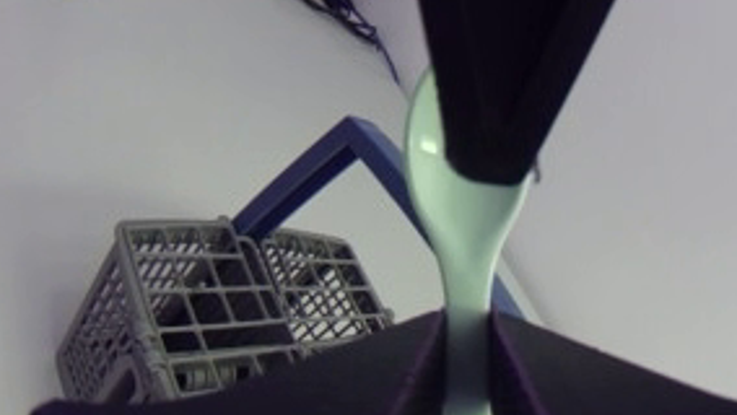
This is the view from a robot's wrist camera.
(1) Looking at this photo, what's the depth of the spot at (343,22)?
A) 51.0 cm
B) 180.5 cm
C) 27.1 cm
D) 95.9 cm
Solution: D
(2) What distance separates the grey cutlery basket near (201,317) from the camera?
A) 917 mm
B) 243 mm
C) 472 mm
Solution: B
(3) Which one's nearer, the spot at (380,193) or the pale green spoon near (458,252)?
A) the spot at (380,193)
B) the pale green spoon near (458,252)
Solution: B
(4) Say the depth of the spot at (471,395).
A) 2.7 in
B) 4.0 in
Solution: B
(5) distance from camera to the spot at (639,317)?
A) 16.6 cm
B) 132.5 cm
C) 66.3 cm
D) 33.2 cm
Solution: C
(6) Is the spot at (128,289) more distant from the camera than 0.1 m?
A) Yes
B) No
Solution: A
